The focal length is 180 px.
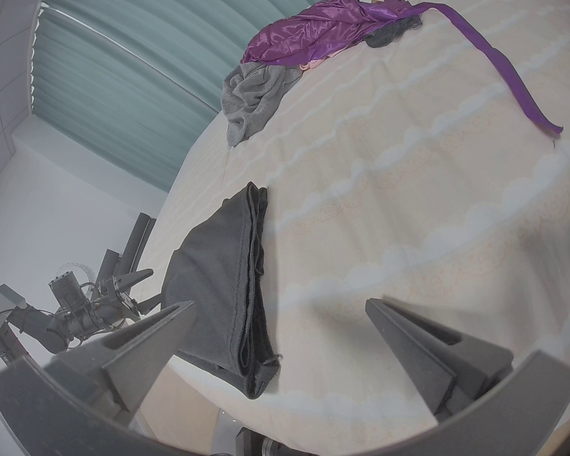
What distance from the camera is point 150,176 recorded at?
6.881ft

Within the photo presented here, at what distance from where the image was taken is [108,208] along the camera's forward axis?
1.78 meters

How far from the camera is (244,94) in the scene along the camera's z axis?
0.31 m

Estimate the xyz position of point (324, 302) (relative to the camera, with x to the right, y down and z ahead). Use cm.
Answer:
(2.7, 5.1, 12.1)

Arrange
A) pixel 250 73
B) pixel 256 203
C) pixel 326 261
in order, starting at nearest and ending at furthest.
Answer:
1. pixel 326 261
2. pixel 256 203
3. pixel 250 73

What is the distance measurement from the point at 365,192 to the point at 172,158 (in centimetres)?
238.7

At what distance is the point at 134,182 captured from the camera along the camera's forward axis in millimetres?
2073

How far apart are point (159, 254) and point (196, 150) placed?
74.0 centimetres

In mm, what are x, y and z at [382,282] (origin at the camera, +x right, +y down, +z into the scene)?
(57, 33, 100)

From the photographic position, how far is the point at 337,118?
0.612 feet

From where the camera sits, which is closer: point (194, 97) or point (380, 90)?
point (380, 90)

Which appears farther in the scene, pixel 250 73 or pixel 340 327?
pixel 250 73

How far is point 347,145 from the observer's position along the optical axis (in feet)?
0.53

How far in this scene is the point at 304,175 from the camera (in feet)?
0.62

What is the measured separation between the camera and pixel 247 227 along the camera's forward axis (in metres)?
0.18

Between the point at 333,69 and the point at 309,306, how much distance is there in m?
0.35

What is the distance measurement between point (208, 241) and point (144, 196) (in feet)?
8.91

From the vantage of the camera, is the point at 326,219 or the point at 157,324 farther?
the point at 326,219

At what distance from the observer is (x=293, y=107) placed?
280 millimetres

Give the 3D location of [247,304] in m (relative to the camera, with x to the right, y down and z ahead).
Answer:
(-0.030, 0.063, 0.145)

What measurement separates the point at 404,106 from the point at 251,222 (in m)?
0.18

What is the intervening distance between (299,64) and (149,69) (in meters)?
1.68

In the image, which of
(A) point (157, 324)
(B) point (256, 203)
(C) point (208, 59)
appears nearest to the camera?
(A) point (157, 324)
